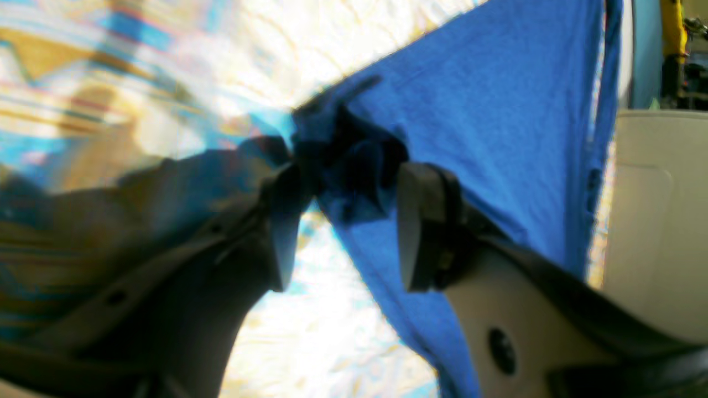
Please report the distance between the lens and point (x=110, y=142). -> 98 mm
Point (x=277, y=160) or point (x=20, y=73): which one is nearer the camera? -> point (x=20, y=73)
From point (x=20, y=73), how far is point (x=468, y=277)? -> 138 mm
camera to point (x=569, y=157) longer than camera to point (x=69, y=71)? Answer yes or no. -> yes
